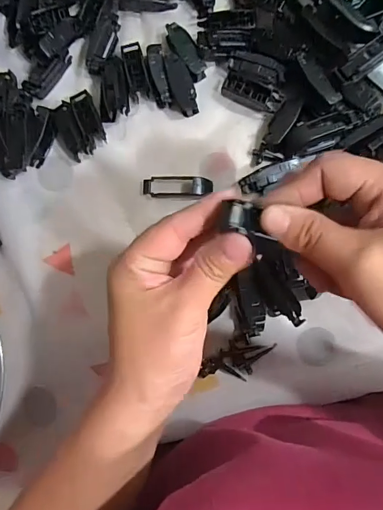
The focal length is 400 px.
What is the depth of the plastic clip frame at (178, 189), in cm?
33.3
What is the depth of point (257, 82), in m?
0.322
